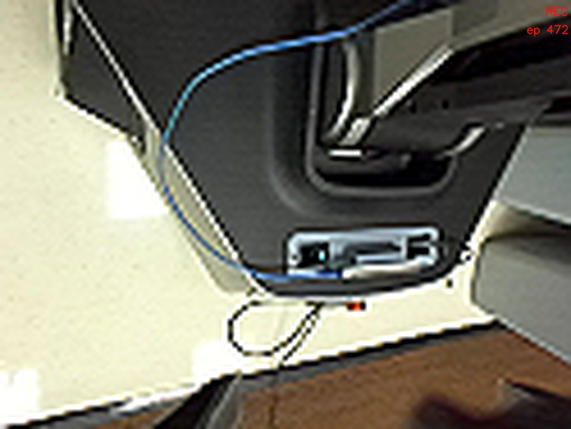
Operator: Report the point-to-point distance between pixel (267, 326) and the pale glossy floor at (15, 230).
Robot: approximately 498 mm
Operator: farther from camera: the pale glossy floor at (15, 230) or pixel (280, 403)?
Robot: pixel (280, 403)
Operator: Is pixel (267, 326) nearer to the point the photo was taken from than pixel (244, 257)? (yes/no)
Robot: no
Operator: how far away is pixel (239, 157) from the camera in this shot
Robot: approximately 433 mm
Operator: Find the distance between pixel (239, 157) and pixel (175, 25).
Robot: approximately 139 mm
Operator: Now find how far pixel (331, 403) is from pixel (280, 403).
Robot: approximately 133 mm
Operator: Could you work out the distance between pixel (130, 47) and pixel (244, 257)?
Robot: approximately 232 mm
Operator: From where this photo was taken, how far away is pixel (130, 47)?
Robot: approximately 388 mm
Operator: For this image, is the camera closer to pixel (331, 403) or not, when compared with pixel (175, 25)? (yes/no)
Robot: no
